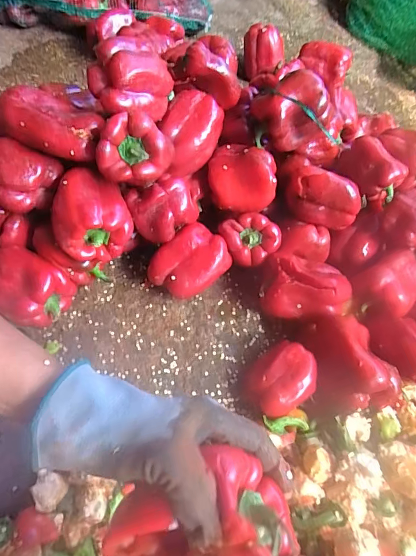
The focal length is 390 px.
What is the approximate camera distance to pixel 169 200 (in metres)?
0.437

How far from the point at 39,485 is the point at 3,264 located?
233mm

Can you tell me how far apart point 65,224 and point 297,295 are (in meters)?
0.262

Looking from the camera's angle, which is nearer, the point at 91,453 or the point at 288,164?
the point at 91,453

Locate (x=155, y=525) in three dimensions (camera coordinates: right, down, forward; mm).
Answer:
(-30, 141, 226)

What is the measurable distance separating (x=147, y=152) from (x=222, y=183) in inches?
4.18

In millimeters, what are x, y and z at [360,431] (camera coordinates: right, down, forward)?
(156, 157, 403)

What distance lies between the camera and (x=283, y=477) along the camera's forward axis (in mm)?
258

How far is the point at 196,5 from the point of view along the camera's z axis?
0.536 meters

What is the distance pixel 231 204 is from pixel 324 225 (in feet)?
0.374

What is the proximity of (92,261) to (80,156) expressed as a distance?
11.8 cm

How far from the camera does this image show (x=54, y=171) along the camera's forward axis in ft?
1.432

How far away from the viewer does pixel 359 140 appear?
0.442 meters

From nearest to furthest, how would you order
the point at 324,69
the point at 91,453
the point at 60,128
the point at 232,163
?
the point at 91,453, the point at 60,128, the point at 232,163, the point at 324,69

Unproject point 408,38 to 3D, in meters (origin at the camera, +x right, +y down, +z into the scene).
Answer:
(0.287, -0.343, 0.562)

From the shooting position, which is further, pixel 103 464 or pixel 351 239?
pixel 351 239

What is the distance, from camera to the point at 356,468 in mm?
358

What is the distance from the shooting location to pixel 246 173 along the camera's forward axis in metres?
0.452

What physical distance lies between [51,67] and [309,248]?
0.468 meters

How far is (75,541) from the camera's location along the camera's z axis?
1.206ft

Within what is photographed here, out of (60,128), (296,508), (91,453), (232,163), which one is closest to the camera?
(91,453)

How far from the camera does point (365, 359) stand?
1.265 ft
